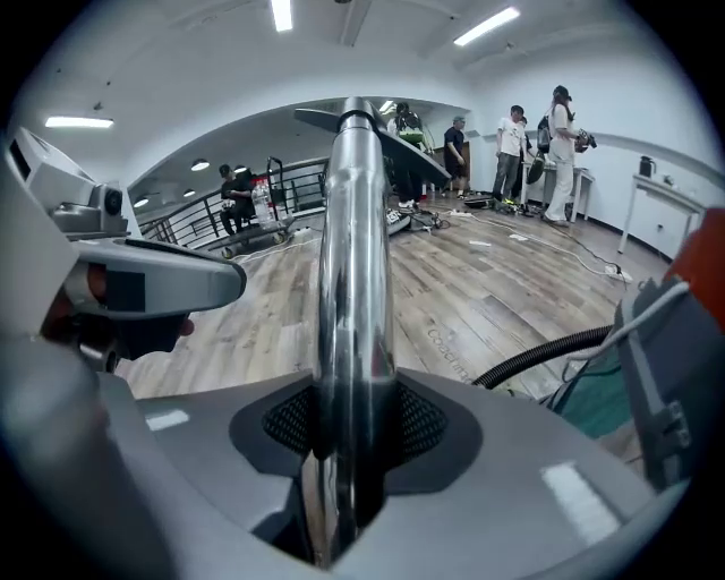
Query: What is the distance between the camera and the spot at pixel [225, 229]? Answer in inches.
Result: The spot at pixel [225, 229] sits about 88.4 in away.
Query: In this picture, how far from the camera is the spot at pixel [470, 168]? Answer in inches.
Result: Looks like 141.2 in.
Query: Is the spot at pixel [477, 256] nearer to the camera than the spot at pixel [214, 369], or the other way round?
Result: I'd say the spot at pixel [214, 369].
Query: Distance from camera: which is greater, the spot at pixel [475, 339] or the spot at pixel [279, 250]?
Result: The spot at pixel [279, 250] is farther.
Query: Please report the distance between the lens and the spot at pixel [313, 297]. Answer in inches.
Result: Estimated at 29.2 in.
